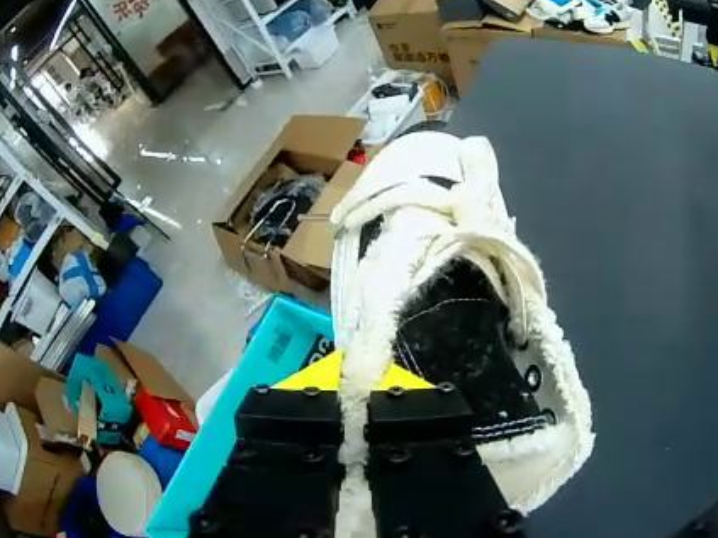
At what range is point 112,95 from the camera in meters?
3.268

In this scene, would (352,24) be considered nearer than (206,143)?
No

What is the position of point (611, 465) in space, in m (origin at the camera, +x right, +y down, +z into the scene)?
(0.275, 0.230, 0.278)

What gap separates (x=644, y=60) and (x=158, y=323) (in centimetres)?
232.2

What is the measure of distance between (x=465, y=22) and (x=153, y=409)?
2.080 metres

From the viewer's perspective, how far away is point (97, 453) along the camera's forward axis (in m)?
0.992

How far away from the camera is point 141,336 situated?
5.869 feet

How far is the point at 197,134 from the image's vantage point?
2.814 meters

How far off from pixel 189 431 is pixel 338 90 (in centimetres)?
226.8

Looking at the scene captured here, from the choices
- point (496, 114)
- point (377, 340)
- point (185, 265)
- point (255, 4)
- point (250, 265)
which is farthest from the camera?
point (255, 4)

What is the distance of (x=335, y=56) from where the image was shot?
2647 mm

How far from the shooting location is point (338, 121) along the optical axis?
1.467 m

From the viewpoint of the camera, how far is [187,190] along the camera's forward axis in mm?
2383

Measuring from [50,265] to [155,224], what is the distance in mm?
840

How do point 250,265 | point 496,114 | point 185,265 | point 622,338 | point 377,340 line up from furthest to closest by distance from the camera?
point 185,265 > point 250,265 > point 496,114 > point 622,338 > point 377,340

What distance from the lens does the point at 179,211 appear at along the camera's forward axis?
228.3cm

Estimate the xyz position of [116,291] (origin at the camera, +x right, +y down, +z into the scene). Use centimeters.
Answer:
(-136.2, 16.7, 169.2)

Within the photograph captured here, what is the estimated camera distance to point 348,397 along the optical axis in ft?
0.321

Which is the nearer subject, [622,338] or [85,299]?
[622,338]

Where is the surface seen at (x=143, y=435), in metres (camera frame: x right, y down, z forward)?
(-0.861, 0.709, 1.156)

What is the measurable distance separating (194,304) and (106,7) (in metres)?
2.378

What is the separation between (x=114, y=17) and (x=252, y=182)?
2063mm

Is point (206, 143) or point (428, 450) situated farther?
point (206, 143)
